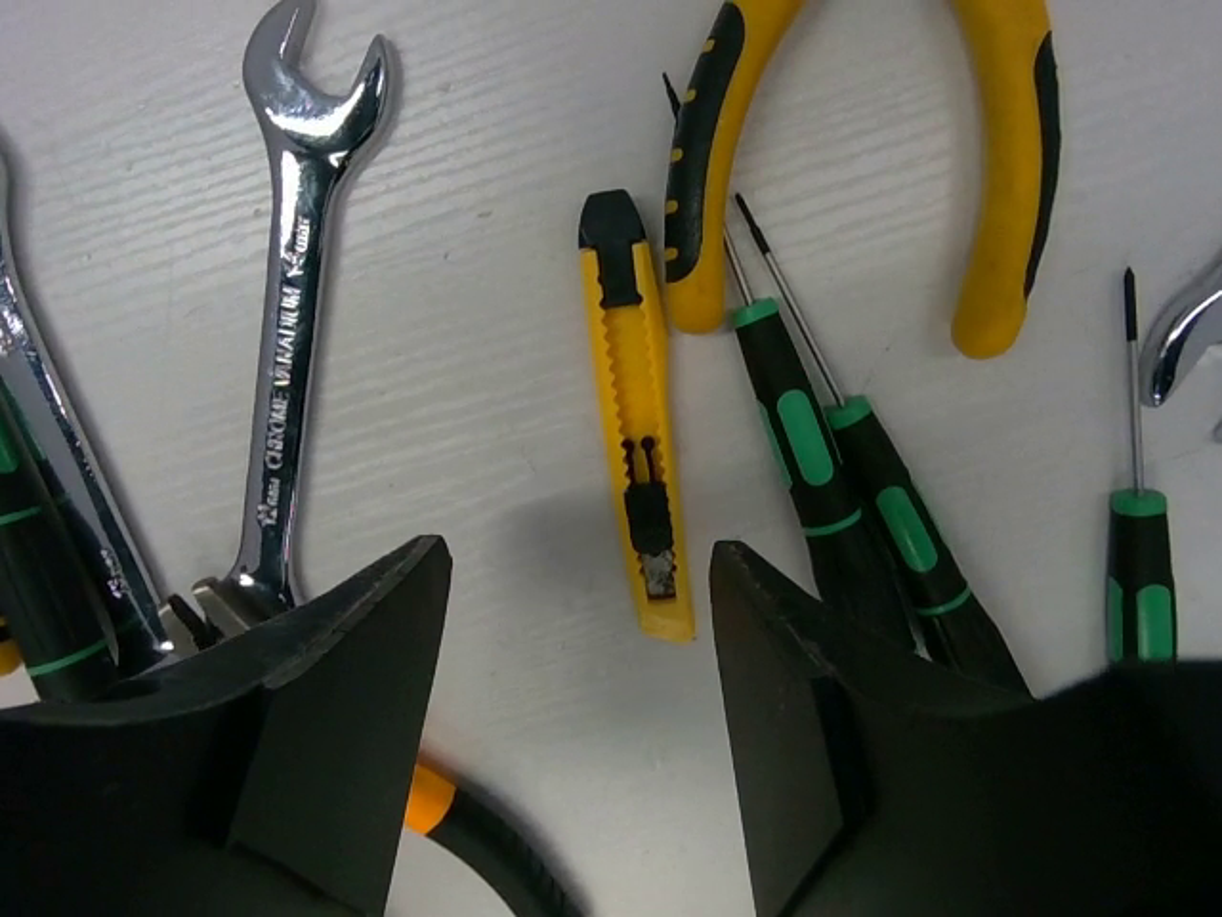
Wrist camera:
What would you say the width of the yellow cutter located at (617, 262) is?
roughly 0.5 in
I'm wondering how far the wrench located at (319, 134) is from the yellow-handled pliers located at (1007, 33).
roughly 5.2 in
I'd like the real length of the yellow cutter located at (617, 262), please.
roughly 4.0 in
Find the distance between the yellow cutter located at (617, 262) and the camera.
roughly 5.9 in
